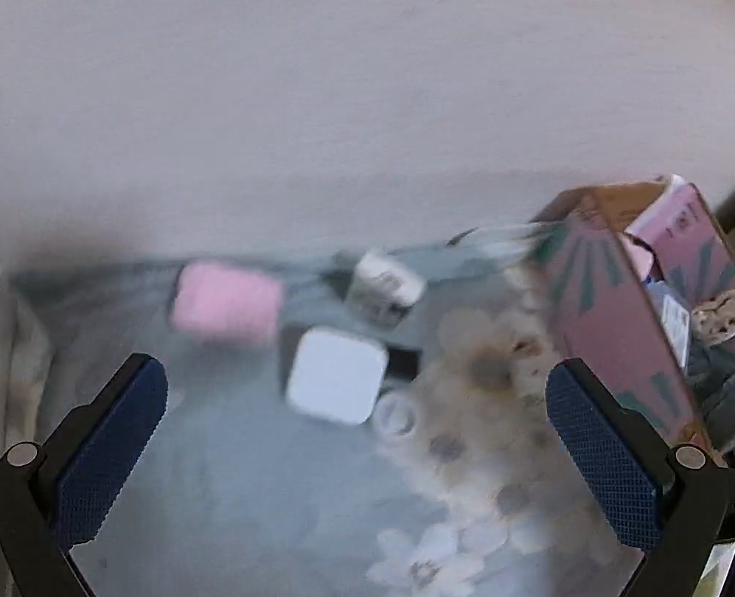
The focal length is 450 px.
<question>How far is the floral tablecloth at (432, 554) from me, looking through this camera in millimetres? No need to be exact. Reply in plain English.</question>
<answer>In this image, the depth of the floral tablecloth at (432, 554) is roughly 313 mm.</answer>
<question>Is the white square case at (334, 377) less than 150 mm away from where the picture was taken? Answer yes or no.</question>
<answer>no</answer>
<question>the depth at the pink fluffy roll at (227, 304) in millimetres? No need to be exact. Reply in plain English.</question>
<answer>Along the camera's viewing axis, the pink fluffy roll at (227, 304) is 325 mm out.</answer>
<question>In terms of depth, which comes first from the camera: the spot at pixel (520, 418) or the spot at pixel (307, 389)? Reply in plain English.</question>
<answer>Looking at the spot at pixel (520, 418) and the spot at pixel (307, 389), what sits nearer the lens is the spot at pixel (307, 389).</answer>
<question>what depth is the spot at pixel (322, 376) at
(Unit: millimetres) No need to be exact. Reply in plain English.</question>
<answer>From where the picture was taken, the spot at pixel (322, 376) is about 326 mm away.</answer>
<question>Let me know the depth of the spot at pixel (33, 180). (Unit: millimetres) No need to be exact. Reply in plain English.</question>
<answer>Relative to the camera, the spot at pixel (33, 180) sits at a depth of 220 mm.</answer>
